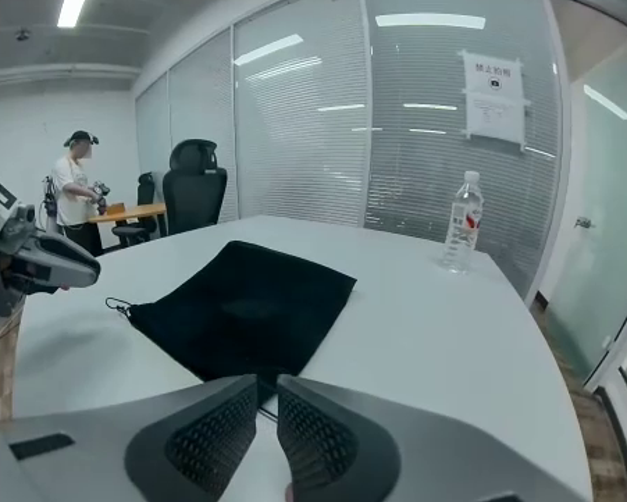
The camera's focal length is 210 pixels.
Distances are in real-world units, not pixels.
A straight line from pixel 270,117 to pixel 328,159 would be 0.56 m long.
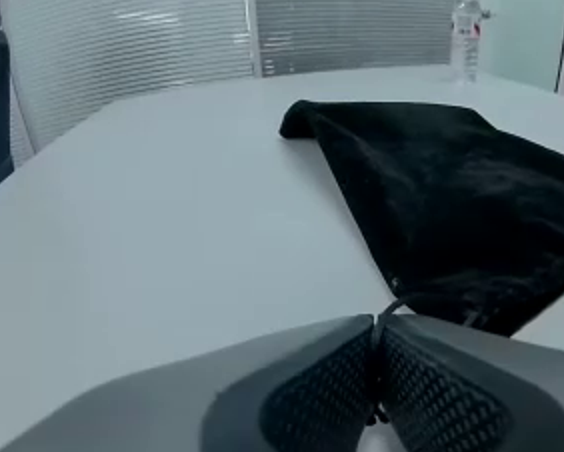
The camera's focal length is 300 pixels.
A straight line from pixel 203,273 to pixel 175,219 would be 0.07 m long.
